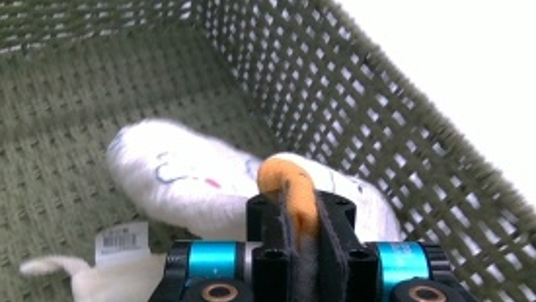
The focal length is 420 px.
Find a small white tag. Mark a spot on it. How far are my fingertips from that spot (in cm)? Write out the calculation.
Where the fingertips would meet: at (291, 234), depth ≈ 11.4 cm
Small white tag: at (121, 240), depth ≈ 24.3 cm
Ahead = object depth - fingertip depth = 24.3 - 11.4 = 12.9 cm
Right of the fingertips ≈ -8.6 cm
Down from the fingertips ≈ 1.2 cm
Total distance = √(ahead² + right² + down²) = √(12.9² + (-8.6)² + 1.2²) = 15.6 cm
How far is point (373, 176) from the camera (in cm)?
23.1
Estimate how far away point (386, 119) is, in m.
0.209
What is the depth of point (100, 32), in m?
0.333
